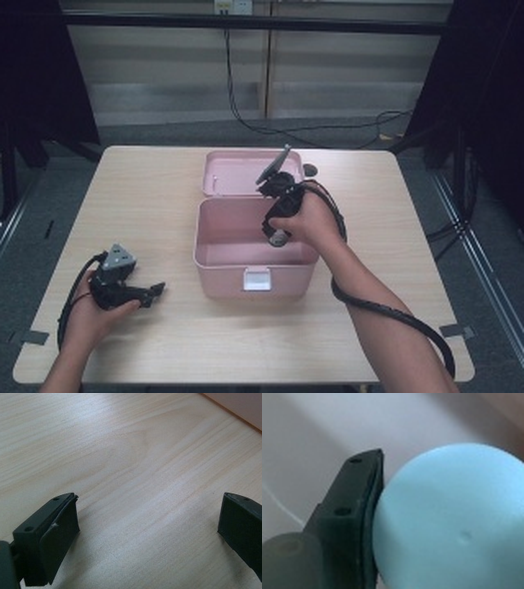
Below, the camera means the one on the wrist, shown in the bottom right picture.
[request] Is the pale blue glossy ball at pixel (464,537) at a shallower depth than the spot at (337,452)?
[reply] yes
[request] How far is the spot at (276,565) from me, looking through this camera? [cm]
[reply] Looks like 6.8 centimeters.
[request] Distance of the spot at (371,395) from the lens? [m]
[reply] Depth: 0.186 meters.
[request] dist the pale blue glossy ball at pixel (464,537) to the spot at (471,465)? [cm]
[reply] Approximately 1.6 centimeters.
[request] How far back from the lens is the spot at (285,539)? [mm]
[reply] I'd estimate 74 millimeters.
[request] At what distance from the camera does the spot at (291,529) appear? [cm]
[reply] It's about 19.9 centimeters away.
